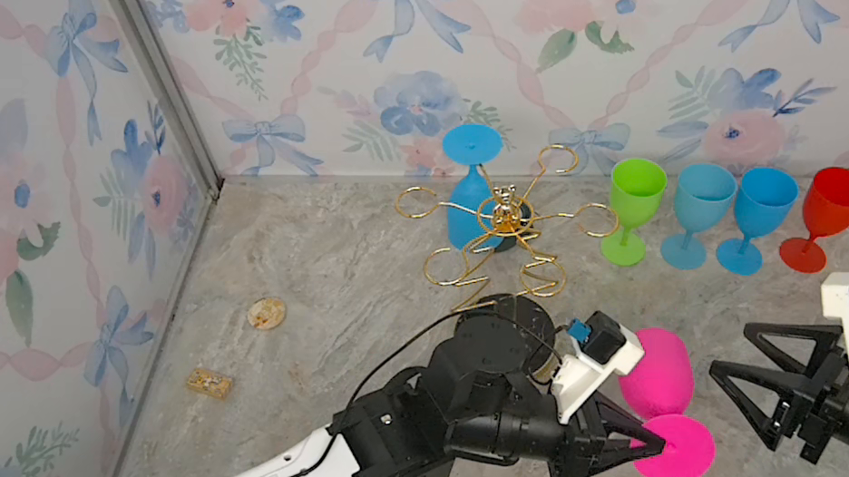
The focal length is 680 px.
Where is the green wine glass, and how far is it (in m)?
(638, 188), 1.006 m
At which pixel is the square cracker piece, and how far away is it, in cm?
(219, 386), 95.9 cm
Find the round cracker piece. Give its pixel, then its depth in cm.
(265, 314), 104.5 cm
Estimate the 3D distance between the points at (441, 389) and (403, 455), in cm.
6.1
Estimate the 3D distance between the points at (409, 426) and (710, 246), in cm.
76.0
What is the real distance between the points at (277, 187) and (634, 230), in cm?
64.3
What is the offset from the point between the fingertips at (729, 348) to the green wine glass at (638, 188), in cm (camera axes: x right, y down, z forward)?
0.5, -17.9, 41.1
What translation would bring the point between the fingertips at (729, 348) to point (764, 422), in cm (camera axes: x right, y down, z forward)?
1.0, 5.2, -5.1
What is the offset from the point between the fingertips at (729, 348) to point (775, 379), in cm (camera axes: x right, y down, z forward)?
1.1, 1.3, -7.3
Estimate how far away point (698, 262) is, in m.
1.128
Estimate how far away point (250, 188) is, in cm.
122.6
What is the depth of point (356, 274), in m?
1.107
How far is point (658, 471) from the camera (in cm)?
61.5
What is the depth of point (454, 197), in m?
0.922
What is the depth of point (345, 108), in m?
1.143
